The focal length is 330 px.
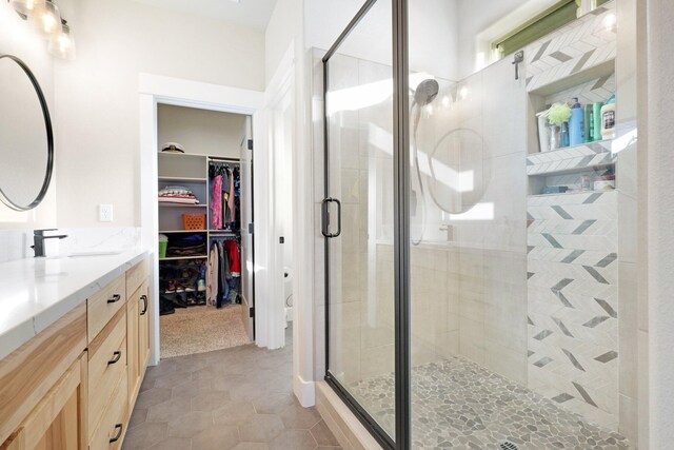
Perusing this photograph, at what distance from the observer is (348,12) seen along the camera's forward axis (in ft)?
6.09

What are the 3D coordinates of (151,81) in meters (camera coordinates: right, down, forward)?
(-1.36, -1.04, 2.38)

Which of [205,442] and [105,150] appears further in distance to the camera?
[105,150]

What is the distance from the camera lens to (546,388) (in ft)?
4.45

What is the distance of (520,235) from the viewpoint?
1.37 meters

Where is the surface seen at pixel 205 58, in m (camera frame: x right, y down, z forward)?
(-1.03, -1.30, 2.56)

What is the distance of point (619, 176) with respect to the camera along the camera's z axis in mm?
915

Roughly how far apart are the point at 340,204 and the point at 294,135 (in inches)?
22.6

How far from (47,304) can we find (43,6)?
2037 mm

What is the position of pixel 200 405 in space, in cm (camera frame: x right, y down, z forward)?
(-79, 104, 189)

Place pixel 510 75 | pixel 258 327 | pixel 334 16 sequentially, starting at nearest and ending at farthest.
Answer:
pixel 510 75, pixel 334 16, pixel 258 327

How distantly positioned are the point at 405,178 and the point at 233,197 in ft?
10.9

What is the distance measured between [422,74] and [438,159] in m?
0.37

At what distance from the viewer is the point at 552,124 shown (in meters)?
1.27

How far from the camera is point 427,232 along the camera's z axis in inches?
56.3

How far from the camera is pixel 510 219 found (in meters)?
1.36

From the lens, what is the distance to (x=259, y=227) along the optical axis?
8.90ft

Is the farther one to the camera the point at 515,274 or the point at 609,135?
the point at 515,274

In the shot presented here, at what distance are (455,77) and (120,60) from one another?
7.57ft

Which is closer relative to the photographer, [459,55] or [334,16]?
[459,55]

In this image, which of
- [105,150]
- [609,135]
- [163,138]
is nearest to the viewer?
[609,135]

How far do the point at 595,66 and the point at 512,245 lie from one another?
0.70m

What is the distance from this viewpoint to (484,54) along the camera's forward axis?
1333 millimetres
